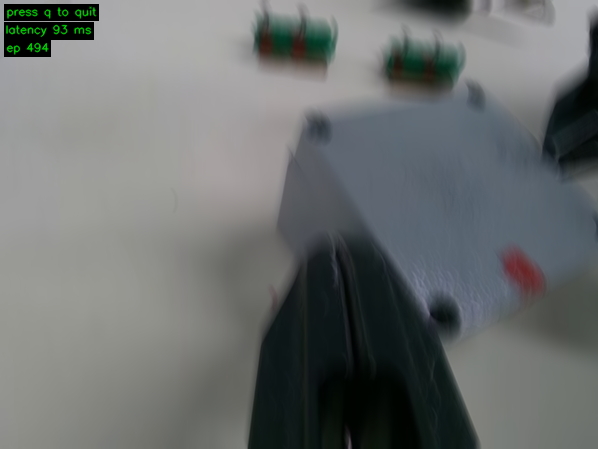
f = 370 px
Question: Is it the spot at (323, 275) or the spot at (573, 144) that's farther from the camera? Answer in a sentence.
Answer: The spot at (573, 144) is more distant.

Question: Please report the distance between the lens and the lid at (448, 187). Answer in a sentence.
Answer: The lid at (448, 187) sits about 10.9 cm away.

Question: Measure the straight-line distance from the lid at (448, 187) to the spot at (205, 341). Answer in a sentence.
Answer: My estimate is 9.2 cm.

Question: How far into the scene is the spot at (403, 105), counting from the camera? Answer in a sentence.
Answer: Its depth is about 12.5 cm.

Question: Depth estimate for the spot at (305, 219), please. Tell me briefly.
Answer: Approximately 12.4 cm.

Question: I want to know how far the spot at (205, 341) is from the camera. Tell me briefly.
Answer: 12.4 cm from the camera.

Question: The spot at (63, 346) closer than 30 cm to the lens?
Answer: Yes

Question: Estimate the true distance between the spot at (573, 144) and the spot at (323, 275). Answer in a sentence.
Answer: That's roughly 11.2 cm.

